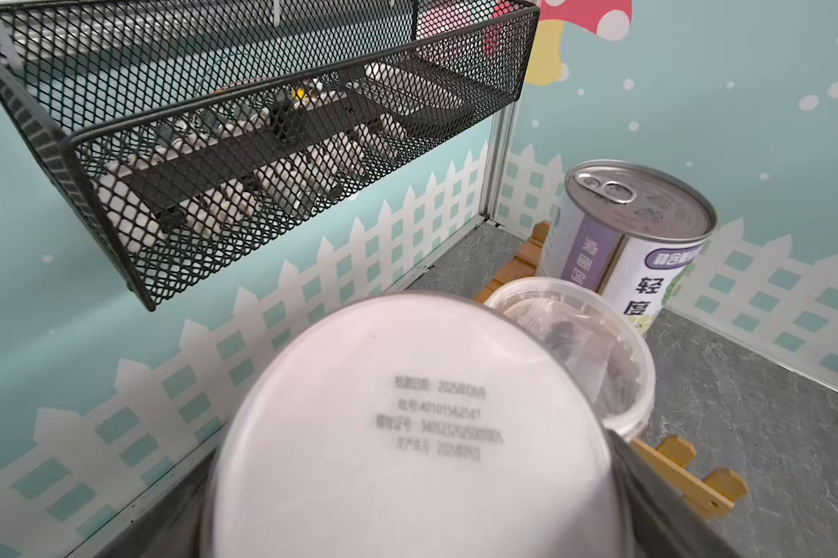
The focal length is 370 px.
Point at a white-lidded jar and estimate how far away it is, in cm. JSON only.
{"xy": [415, 459], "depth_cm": 7.4}
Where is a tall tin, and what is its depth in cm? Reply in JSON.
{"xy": [634, 222], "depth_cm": 18.0}
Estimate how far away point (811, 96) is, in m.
0.47
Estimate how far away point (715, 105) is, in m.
0.54
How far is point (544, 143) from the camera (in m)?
0.73
